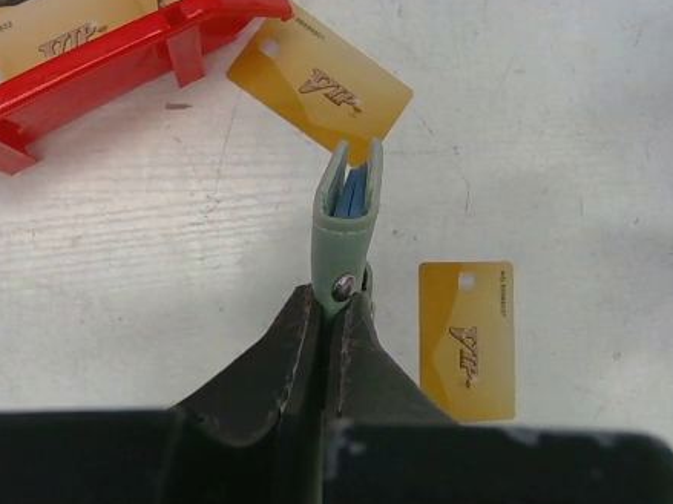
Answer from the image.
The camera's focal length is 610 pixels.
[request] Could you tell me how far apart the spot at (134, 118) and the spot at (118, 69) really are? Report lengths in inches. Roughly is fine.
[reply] 2 in.
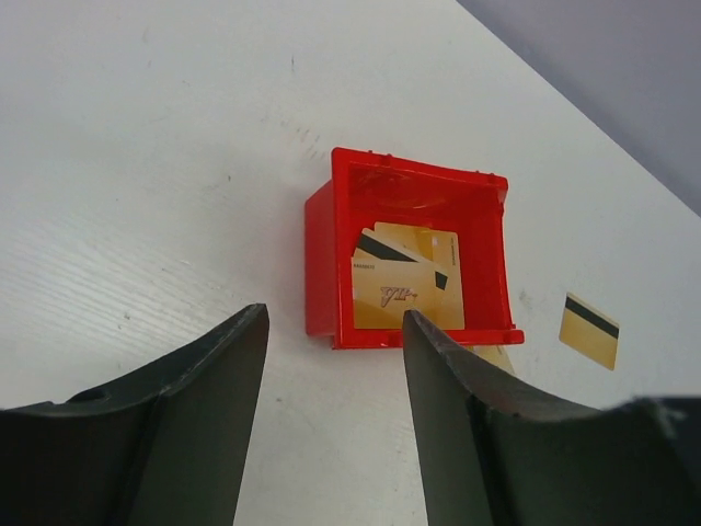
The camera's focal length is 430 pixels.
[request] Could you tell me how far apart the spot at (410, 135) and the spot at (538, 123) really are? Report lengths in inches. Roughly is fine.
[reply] 7 in.
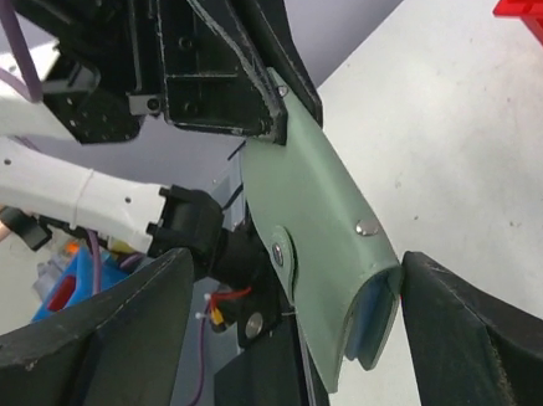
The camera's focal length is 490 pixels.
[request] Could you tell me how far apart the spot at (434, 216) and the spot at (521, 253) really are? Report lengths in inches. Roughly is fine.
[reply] 4 in.
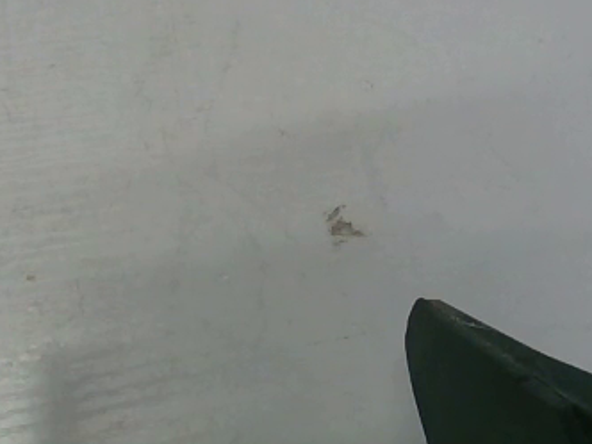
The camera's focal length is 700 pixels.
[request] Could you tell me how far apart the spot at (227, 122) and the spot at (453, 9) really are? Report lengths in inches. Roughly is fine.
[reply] 3 in.
